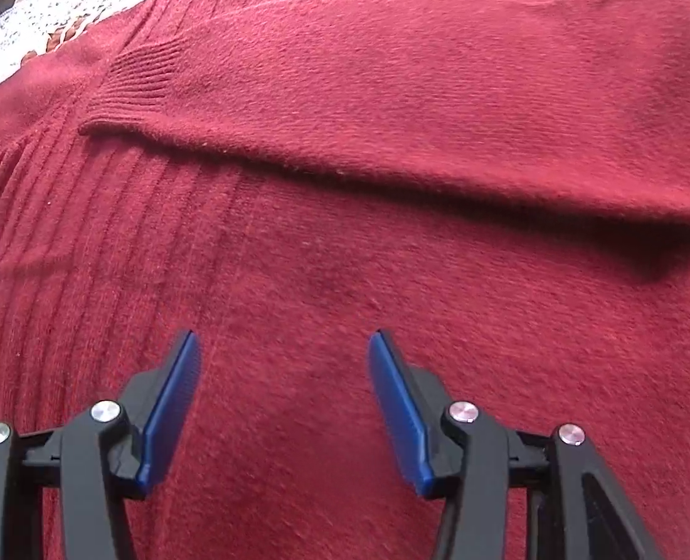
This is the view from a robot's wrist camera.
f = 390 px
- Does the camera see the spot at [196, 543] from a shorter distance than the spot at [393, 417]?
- Nope
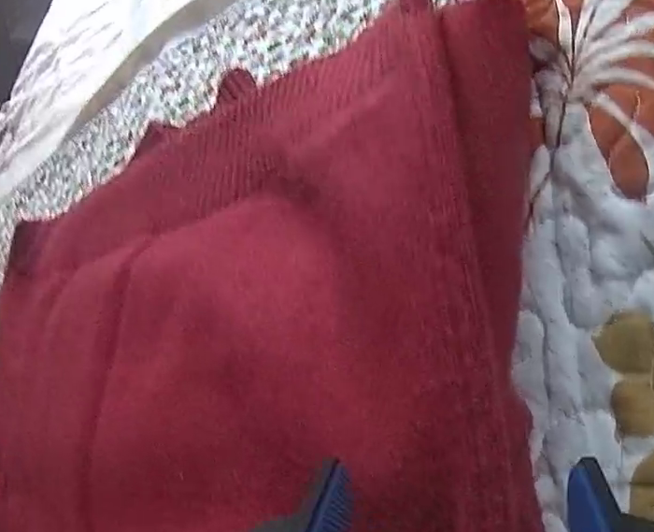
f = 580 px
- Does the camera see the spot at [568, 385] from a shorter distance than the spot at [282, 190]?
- Yep
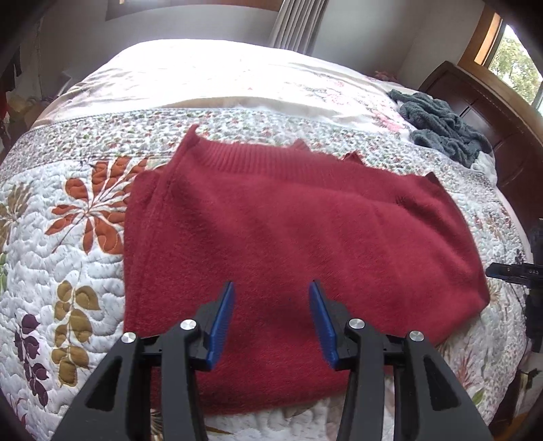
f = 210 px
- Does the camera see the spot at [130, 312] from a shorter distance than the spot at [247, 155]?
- Yep
